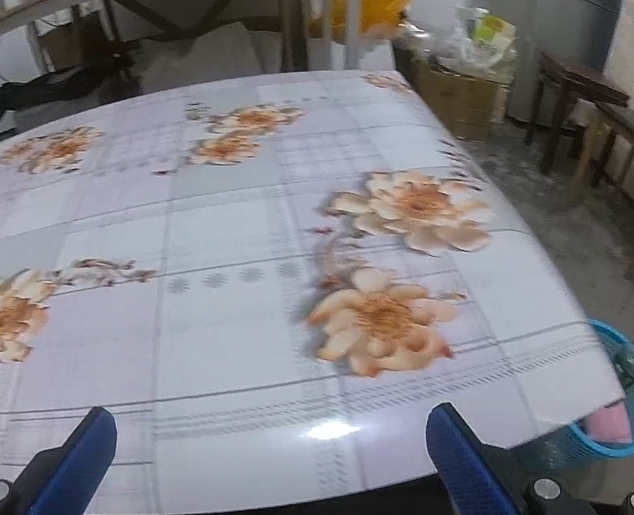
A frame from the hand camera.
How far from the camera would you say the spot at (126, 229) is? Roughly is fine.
About 11 in

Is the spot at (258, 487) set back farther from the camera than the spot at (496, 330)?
No

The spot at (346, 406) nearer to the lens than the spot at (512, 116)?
Yes

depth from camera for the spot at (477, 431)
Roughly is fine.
About 7 in

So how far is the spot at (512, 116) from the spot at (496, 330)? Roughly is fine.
About 71 in

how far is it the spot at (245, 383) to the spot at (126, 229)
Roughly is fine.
About 7 in

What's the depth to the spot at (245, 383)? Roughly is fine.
About 8 in

